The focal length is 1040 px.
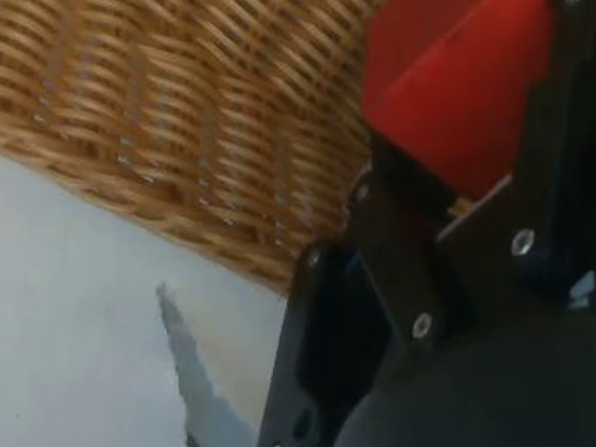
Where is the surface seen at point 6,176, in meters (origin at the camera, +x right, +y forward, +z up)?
(-0.097, 0.356, 0.016)

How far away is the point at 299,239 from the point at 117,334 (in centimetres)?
12.6

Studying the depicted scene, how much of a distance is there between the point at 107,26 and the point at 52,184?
7.7cm

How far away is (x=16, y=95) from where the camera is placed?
27.3 centimetres

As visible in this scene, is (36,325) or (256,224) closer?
(256,224)

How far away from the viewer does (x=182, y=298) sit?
0.387 metres

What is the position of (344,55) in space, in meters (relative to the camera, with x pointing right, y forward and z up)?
(0.014, 0.314, 0.051)

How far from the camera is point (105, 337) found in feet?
1.313

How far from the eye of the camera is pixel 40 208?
1.195 ft

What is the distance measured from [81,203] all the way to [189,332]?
6.7 centimetres

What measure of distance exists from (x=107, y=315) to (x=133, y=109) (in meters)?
0.123

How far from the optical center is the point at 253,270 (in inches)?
11.39

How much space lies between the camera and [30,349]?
40.5 cm

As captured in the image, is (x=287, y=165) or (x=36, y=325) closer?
(x=287, y=165)

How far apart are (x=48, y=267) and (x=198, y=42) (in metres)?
0.113

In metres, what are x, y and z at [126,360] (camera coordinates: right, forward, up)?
(-0.065, 0.407, -0.052)

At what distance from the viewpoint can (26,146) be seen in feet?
0.892

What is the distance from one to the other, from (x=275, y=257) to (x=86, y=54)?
0.077 metres

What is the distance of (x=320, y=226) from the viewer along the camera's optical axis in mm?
306

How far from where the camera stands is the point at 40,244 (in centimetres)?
37.4
